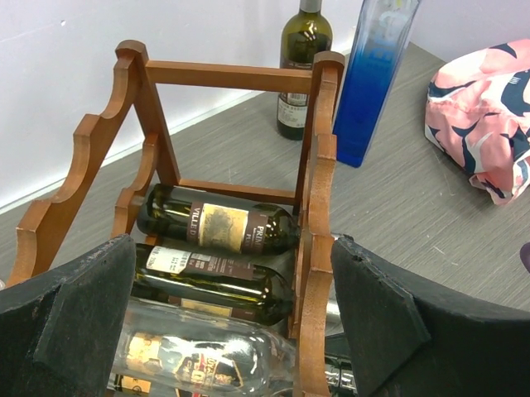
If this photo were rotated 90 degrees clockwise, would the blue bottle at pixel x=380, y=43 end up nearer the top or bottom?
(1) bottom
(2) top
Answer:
(1) bottom
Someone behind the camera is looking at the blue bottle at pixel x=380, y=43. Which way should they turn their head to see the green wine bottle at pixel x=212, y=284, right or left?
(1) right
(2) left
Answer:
(2) left
